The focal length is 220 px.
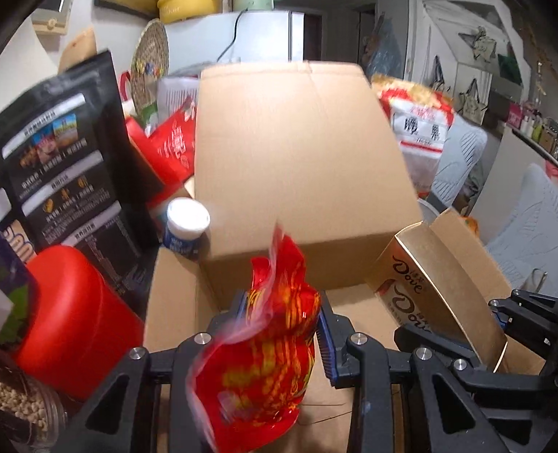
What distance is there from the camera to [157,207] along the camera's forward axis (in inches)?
7.46

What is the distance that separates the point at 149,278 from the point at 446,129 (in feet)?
1.602

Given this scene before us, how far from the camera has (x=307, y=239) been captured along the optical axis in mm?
191

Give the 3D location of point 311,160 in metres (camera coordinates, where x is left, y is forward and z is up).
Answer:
(-0.031, 0.208, 0.064)

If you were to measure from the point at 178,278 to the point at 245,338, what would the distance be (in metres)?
0.093

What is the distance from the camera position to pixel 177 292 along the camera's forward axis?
0.448 ft

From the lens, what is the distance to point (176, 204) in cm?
15.5

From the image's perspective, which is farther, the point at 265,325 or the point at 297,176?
the point at 297,176

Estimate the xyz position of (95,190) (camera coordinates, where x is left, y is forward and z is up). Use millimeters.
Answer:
(149, 135, 32)

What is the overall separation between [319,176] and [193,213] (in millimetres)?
118

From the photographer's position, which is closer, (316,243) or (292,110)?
(316,243)

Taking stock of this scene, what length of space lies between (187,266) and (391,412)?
0.159 m

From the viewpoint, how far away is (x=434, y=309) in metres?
0.087

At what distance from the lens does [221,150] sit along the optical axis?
0.201m

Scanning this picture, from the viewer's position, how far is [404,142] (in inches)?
11.26

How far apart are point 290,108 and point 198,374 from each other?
0.808 ft

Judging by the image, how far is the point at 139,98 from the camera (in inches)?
12.30

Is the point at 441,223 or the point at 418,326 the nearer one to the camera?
the point at 418,326

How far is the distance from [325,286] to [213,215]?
14.2 cm

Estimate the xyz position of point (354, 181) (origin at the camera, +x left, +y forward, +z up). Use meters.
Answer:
(-0.074, 0.209, 0.045)

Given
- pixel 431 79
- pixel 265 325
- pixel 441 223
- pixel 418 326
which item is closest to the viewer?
pixel 265 325

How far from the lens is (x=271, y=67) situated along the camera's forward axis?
0.241m

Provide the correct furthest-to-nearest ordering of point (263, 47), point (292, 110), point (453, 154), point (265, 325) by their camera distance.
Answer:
point (263, 47) → point (453, 154) → point (292, 110) → point (265, 325)
